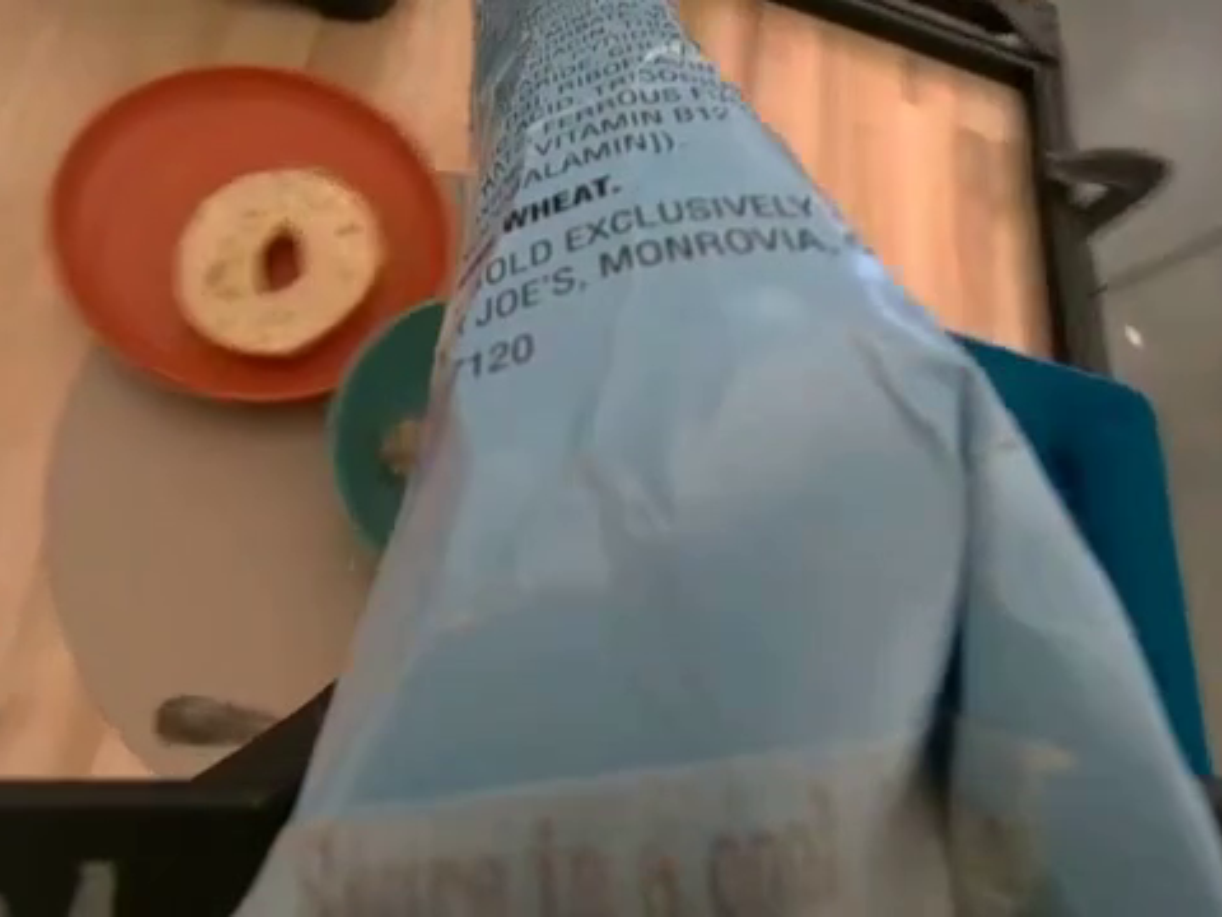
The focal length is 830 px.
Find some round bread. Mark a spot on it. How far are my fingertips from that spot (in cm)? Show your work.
Where the fingertips would meet: pixel (589, 606), depth: about 10.9 cm
Round bread: pixel (294, 205), depth: about 43.3 cm
Ahead = object depth - fingertip depth = 43.3 - 10.9 = 32.4 cm
Right of the fingertips: about -12.3 cm
Down from the fingertips: about -15.5 cm
Total distance = sqrt(ahead^2 + right^2 + down^2) = sqrt(32.4^2 + (-12.3)^2 + (-15.5)^2) = 38.0 cm
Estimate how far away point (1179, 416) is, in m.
1.847
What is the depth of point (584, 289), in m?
0.071
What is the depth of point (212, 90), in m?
0.448
